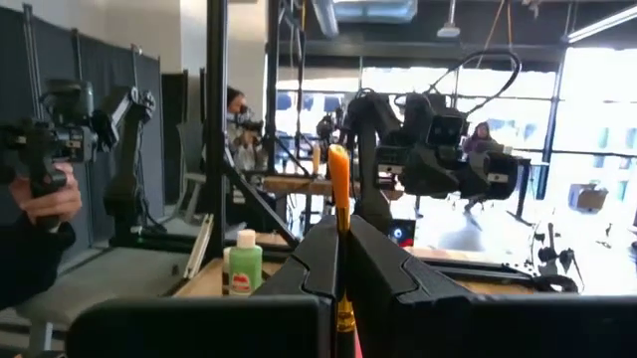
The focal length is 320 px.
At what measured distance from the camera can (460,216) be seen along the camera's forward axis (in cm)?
427.7

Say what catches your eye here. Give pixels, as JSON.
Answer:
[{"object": "thin orange-bristled brush", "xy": [337, 189]}]

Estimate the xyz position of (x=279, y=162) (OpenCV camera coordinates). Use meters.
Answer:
(-0.241, -0.090, 2.098)

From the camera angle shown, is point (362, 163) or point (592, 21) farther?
point (592, 21)

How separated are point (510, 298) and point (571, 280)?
32.41 inches

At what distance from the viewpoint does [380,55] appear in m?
4.087

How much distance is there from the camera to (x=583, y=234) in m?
3.662

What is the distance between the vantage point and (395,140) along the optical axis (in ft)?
1.680

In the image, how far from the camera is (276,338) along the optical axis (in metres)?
0.036

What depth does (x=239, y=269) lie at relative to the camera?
1.564ft

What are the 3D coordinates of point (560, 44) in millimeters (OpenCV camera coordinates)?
(2871, -1555, 3768)

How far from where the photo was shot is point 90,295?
2.196 ft

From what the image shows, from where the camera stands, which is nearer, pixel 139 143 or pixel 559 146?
pixel 139 143

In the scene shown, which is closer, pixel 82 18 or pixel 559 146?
pixel 82 18

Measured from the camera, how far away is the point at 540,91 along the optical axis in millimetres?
3913

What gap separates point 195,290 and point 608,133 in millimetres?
4824

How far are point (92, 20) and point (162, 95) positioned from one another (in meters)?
0.904

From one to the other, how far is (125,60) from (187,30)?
31.29 inches
